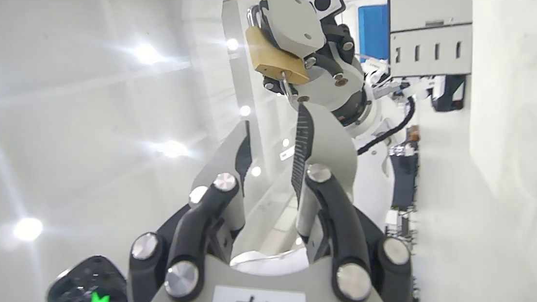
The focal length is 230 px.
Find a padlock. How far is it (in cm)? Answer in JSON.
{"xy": [274, 59], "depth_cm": 14.8}
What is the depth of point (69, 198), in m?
2.879
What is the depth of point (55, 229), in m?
2.744
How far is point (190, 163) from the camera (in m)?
4.162
